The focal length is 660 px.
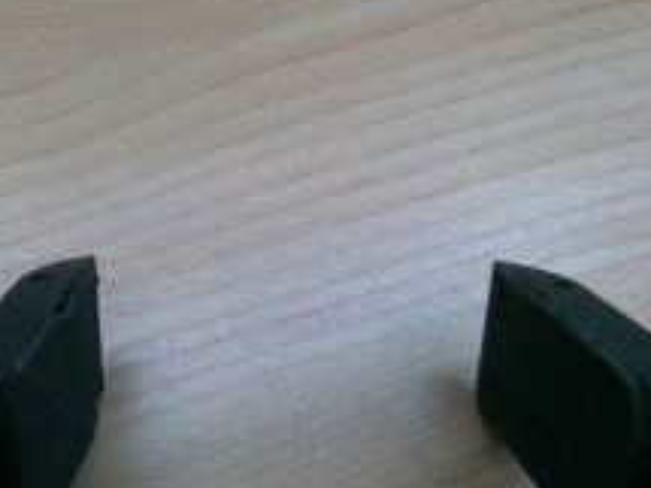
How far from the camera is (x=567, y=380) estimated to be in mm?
76

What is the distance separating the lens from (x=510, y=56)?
15.6 cm

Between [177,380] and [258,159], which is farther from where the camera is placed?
[258,159]

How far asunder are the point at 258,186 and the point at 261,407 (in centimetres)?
4.4

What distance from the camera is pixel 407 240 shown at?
126 mm

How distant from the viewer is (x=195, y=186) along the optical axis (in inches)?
4.96

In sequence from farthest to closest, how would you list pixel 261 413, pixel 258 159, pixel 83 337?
pixel 258 159, pixel 261 413, pixel 83 337

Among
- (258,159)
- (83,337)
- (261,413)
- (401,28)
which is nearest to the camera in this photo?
(83,337)

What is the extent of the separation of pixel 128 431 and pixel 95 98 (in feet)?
0.238

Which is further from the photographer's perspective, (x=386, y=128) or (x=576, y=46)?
(x=576, y=46)

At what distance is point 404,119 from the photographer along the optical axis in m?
0.142

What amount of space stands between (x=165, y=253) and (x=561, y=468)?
7.2 centimetres

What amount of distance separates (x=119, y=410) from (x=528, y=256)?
7.8 cm

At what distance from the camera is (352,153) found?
0.135 metres

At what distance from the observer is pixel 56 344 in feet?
0.238

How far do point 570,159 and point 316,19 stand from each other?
64 millimetres

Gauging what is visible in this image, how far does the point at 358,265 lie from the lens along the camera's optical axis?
121mm

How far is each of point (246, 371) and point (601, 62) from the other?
109mm

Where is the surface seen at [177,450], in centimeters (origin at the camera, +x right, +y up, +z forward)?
(-2.3, -3.2, 9.9)

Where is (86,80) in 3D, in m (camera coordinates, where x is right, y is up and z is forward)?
(-0.052, 0.035, 0.137)

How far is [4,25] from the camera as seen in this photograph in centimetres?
14.3

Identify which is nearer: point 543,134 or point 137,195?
point 137,195

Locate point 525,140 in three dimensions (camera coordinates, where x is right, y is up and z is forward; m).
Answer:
(0.040, 0.021, 0.143)
